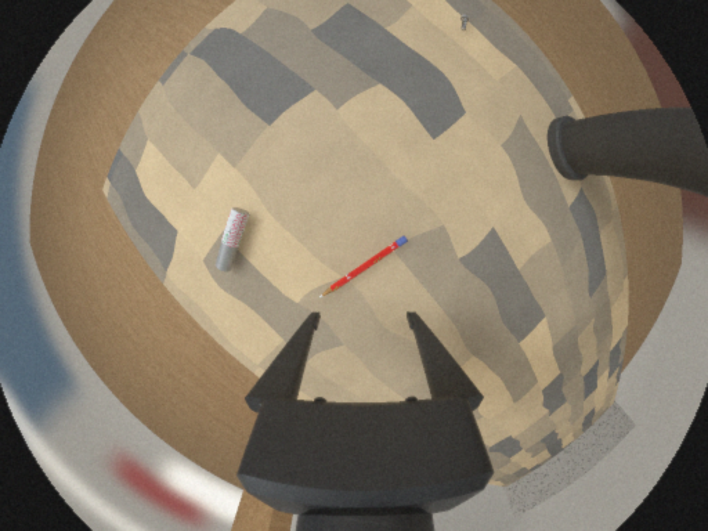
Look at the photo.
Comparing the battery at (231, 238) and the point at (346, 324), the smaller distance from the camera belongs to the battery at (231, 238).
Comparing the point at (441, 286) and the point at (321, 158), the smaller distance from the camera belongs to the point at (321, 158).
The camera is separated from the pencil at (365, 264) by 0.239m.
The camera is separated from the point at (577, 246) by 0.234m.
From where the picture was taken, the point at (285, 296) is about 0.260m away.
